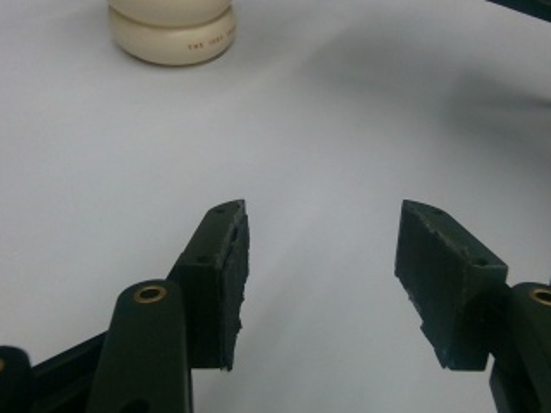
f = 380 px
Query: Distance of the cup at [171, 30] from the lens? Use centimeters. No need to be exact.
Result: Roughly 28 centimeters.
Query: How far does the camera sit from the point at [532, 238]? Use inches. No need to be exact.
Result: About 9 inches.
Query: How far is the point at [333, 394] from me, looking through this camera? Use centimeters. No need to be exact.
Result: Depth: 17 centimeters.
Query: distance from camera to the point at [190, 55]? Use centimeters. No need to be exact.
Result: I'd say 30 centimeters.
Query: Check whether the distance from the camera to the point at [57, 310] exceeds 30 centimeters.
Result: No.
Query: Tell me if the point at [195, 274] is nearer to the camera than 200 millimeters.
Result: Yes.
